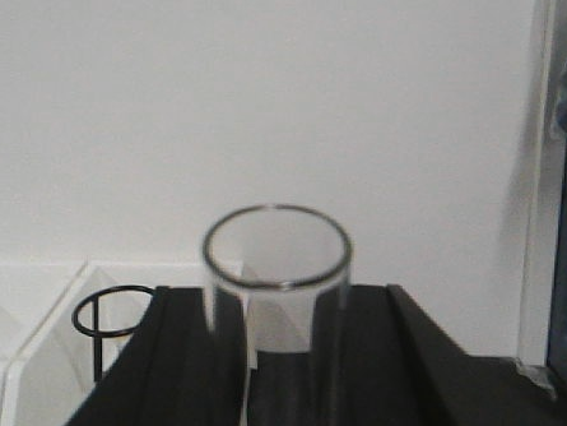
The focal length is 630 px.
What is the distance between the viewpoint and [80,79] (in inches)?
24.53

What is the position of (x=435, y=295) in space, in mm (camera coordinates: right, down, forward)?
(161, 87, 686)

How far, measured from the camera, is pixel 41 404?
0.567 m

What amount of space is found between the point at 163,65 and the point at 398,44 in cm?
22.8

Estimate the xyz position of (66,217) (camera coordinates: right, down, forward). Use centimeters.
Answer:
(-23.4, 0.5, 68.3)

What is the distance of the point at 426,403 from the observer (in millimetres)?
86

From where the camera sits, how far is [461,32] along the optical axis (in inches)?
22.93

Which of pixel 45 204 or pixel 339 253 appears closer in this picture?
pixel 339 253

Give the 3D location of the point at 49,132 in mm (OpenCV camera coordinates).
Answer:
(-242, -84, 646)

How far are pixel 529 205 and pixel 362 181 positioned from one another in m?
0.167

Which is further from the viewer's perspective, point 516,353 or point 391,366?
point 516,353

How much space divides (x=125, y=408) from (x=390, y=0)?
553 millimetres

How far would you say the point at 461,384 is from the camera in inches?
3.38

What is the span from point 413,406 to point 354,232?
580 millimetres

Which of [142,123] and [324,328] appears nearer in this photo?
[324,328]

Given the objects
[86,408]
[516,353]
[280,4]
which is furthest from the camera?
[516,353]

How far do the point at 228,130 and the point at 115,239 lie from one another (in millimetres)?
179

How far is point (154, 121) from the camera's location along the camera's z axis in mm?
635

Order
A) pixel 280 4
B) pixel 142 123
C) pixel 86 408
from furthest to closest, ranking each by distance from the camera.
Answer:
pixel 142 123 → pixel 280 4 → pixel 86 408

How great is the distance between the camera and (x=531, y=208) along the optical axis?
2.085 feet

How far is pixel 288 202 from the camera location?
0.658 metres

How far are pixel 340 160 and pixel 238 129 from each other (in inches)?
4.24

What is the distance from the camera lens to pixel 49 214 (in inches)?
26.91
